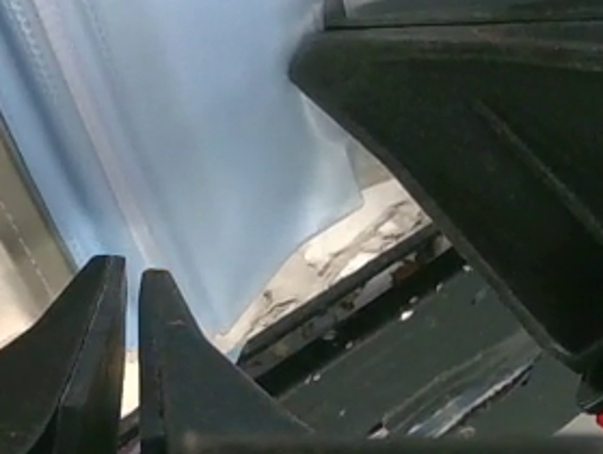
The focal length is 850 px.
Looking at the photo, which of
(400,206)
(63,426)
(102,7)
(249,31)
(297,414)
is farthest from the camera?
(297,414)

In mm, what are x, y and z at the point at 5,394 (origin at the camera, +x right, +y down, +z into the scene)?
(-30, 17, 85)

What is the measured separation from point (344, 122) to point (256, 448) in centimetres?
14.6

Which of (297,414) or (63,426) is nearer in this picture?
(63,426)

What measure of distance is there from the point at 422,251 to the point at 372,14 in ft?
0.336

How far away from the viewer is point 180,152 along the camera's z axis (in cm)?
17.2

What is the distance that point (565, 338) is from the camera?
0.166 meters

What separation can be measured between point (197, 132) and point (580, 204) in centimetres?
7.3

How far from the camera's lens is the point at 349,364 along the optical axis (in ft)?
0.871

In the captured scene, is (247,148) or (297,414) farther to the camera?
(297,414)

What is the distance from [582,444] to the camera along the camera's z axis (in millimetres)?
36

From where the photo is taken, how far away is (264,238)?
0.198 meters

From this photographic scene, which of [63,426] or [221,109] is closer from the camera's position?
[63,426]

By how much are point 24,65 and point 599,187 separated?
102 millimetres

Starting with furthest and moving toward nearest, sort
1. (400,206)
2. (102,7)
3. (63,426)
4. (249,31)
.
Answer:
(400,206)
(249,31)
(102,7)
(63,426)

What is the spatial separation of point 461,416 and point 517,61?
0.190 meters

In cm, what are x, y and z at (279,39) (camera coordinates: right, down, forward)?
(-0.5, -3.9, 17.6)

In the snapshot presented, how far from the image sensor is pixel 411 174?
0.173 meters

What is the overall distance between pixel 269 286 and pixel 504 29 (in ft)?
0.308

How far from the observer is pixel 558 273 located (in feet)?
0.540

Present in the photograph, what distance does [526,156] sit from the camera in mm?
158

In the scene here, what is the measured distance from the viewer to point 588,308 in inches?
6.43

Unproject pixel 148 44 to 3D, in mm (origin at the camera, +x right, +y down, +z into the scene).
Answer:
(-29, -34, 156)
